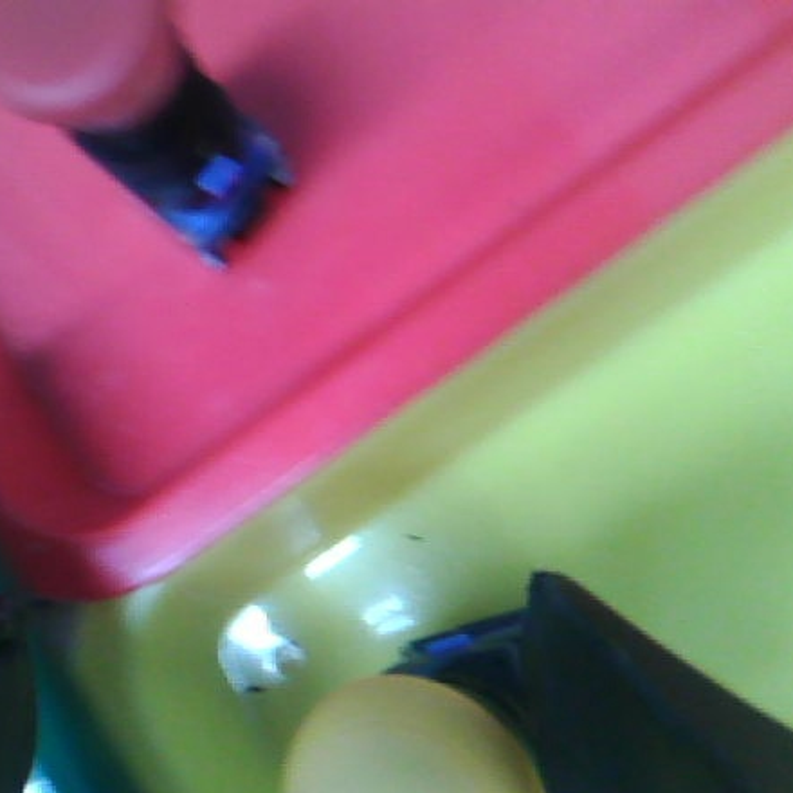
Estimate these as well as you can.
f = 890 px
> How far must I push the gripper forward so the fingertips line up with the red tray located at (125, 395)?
The red tray located at (125, 395): 11.1 centimeters.
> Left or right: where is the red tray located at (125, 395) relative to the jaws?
Left.
